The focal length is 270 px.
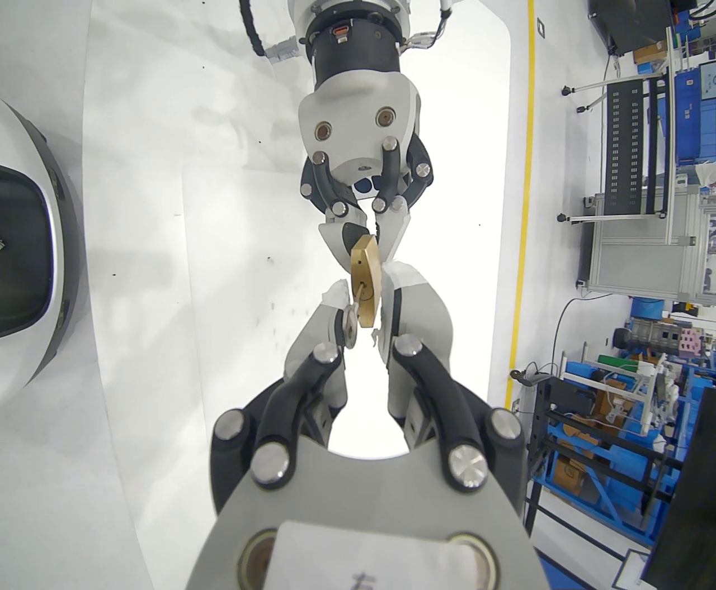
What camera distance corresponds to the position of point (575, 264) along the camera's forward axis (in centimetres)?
267.3

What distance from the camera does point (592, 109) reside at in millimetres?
2734

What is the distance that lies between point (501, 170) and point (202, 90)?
494mm

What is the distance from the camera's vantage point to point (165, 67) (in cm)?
21.7

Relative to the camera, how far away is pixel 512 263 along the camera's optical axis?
6.396 feet

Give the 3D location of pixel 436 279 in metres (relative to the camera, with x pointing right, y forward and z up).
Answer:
(0.125, 0.436, 0.012)

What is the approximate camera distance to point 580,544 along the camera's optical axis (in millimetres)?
2123

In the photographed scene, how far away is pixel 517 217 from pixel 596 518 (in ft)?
8.617

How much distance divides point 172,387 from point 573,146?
347.8cm

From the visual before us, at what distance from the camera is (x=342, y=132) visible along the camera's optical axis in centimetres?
16.0

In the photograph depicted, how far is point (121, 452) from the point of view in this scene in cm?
24.1

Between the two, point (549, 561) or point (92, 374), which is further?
point (549, 561)

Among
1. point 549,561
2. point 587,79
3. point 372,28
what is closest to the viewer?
point 372,28

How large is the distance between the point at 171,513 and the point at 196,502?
27mm

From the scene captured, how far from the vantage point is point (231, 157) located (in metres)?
0.256

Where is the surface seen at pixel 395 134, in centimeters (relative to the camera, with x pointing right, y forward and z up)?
(2.1, 15.3, 8.9)

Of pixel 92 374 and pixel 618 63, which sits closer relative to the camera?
pixel 92 374
